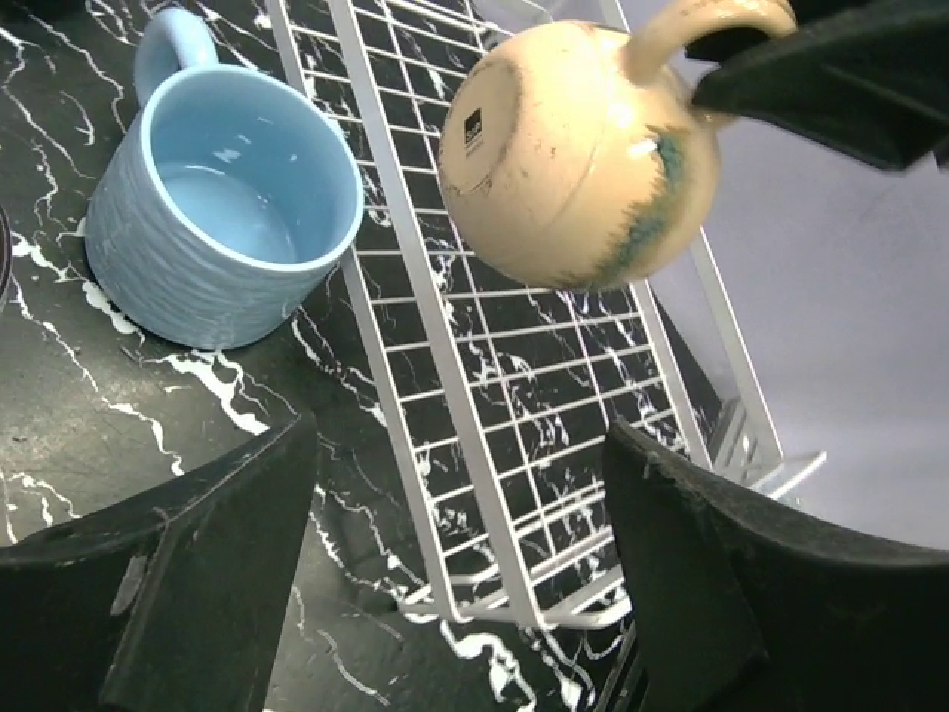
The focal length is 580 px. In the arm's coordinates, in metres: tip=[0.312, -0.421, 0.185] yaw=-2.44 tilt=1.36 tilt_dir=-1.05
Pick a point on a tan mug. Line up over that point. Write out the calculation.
Tan mug: pixel (579, 155)
Where the gripper would land: (224, 514)
Gap right in the image ~ 0.030 m
Gap up in the image ~ 0.094 m
Image right, in the arm's axes = (cos(yaw), sin(yaw)) = (cos(-2.44), sin(-2.44)) = (-0.764, -0.645)
Image up, in the arm's axes = (-sin(yaw), cos(yaw)) = (0.645, -0.764)
Move = gap right * image right + gap up * image up = 0.030 * (-0.764, -0.645) + 0.094 * (0.645, -0.764) = (0.038, -0.091) m
Target = tip + move = (0.312, -0.421) + (0.038, -0.091) = (0.350, -0.512) m
Distance to move = sqrt(0.038**2 + (-0.091)**2) = 0.099 m
Lined up before moving (within 0.02 m)? 0.099 >= 0.02, so no
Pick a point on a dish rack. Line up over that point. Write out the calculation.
Dish rack: pixel (515, 374)
Where the gripper would land: (224, 514)
Gap right in the image ~ 0.178 m
Gap up in the image ~ 0.115 m
Image right, in the arm's axes = (cos(yaw), sin(yaw)) = (cos(-2.44), sin(-2.44)) = (-0.764, -0.645)
Image up, in the arm's axes = (-sin(yaw), cos(yaw)) = (0.645, -0.764)
Move = gap right * image right + gap up * image up = 0.178 * (-0.764, -0.645) + 0.115 * (0.645, -0.764) = (-0.062, -0.203) m
Target = tip + move = (0.312, -0.421) + (-0.062, -0.203) = (0.250, -0.624) m
Distance to move = sqrt((-0.062)**2 + (-0.203)**2) = 0.212 m
Lined up before moving (within 0.02 m)? 0.212 >= 0.02, so no
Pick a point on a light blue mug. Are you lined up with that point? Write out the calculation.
Light blue mug: pixel (226, 208)
Where the gripper would land: (224, 514)
Gap right in the image ~ -0.031 m
Gap up in the image ~ 0.148 m
Image right, in the arm's axes = (cos(yaw), sin(yaw)) = (cos(-2.44), sin(-2.44)) = (-0.764, -0.645)
Image up, in the arm's axes = (-sin(yaw), cos(yaw)) = (0.645, -0.764)
Move = gap right * image right + gap up * image up = -0.031 * (-0.764, -0.645) + 0.148 * (0.645, -0.764) = (0.119, -0.093) m
Target = tip + move = (0.312, -0.421) + (0.119, -0.093) = (0.431, -0.514) m
Distance to move = sqrt(0.119**2 + (-0.093)**2) = 0.151 m
Lined up (within 0.02 m)? 0.151 >= 0.02, so no
